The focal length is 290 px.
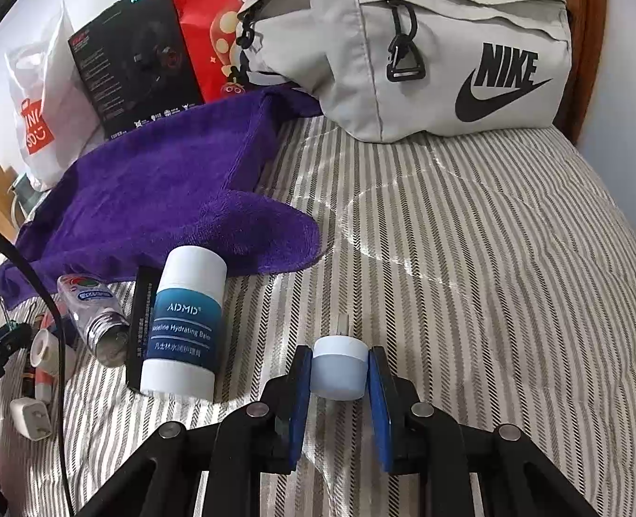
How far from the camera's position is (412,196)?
18.9 cm

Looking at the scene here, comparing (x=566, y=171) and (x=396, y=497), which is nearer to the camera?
(x=396, y=497)

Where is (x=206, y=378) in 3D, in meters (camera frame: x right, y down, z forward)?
(-0.050, 0.051, 0.112)

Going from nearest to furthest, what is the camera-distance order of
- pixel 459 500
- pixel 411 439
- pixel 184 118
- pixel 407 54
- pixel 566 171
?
pixel 459 500 → pixel 411 439 → pixel 407 54 → pixel 566 171 → pixel 184 118

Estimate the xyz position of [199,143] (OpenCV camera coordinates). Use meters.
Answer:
(-0.129, -0.125, 0.277)

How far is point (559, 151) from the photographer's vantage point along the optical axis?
0.216m

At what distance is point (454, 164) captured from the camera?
20.8 centimetres

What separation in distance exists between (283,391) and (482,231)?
15.2 centimetres

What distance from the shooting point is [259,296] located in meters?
0.156

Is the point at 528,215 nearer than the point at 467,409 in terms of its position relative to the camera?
No

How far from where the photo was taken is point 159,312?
0.388 feet

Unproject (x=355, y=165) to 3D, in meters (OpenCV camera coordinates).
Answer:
(0.029, -0.074, 0.219)

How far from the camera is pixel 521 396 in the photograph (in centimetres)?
10.0

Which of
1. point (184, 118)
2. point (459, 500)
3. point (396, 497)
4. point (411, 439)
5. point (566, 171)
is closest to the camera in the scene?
point (459, 500)

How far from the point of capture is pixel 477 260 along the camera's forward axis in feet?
0.492

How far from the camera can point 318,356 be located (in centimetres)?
10.7

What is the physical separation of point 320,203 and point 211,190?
0.093 m

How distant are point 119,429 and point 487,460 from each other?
0.585 feet

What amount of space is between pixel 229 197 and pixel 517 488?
6.51 inches

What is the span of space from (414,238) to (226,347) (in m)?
0.123

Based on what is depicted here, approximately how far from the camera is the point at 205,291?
0.427ft

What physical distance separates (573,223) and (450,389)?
0.171 m
